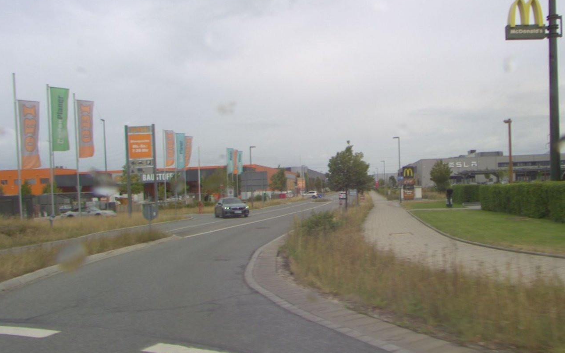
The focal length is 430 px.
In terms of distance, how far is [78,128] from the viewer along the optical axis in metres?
36.3

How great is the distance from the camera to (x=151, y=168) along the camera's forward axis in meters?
36.1

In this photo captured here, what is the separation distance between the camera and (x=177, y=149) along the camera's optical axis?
58.7 meters

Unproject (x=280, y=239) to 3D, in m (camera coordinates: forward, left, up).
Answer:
(16.81, 0.05, -2.35)

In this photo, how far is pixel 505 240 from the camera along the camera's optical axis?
11310 mm

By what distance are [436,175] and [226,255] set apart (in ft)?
183

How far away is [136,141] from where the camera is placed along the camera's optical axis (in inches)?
1431

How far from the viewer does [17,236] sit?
2310 centimetres

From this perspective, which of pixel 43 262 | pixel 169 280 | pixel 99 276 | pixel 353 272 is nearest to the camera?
pixel 353 272

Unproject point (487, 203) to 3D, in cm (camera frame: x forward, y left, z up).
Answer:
(2587, -1282, -163)

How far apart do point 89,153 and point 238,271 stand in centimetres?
3064

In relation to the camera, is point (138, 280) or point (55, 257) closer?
point (138, 280)

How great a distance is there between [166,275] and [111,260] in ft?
11.2

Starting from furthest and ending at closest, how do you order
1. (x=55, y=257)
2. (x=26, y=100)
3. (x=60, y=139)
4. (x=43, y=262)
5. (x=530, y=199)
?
(x=60, y=139) → (x=26, y=100) → (x=530, y=199) → (x=55, y=257) → (x=43, y=262)

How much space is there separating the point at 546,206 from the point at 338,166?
54.6 ft

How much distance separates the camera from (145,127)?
3619 centimetres

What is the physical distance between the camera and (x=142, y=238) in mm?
16271

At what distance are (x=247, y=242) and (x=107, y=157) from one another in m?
37.3

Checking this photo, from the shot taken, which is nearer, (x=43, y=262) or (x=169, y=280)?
(x=169, y=280)

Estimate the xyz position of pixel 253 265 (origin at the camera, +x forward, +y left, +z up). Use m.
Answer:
(10.62, 0.69, -2.10)

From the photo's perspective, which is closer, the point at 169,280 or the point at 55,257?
the point at 169,280

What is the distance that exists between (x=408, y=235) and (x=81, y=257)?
1005 centimetres

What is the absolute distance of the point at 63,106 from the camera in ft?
111
